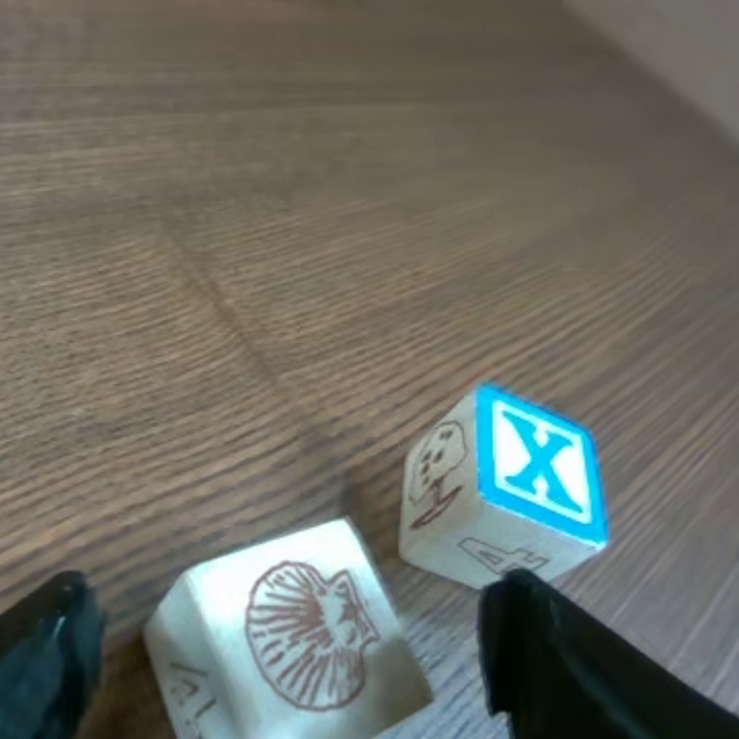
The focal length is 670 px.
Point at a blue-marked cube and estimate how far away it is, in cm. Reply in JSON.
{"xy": [501, 503], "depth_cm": 12.4}
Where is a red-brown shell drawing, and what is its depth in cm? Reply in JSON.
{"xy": [310, 633], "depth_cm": 9.4}
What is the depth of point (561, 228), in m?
0.273
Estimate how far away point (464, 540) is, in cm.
13.3
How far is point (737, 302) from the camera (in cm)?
30.0
